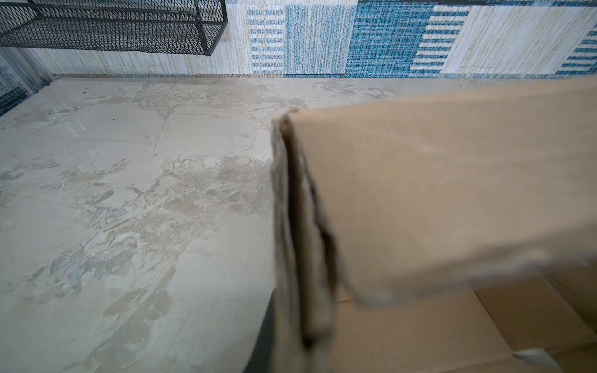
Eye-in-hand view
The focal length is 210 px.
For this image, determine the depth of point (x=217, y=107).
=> 13.5 inches
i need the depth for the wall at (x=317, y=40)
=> 16.2 inches
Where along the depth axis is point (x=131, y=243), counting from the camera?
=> 7.6 inches
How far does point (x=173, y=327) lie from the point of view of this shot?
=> 6.0 inches
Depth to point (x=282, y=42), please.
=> 16.2 inches
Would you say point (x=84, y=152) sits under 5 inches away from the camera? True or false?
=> false
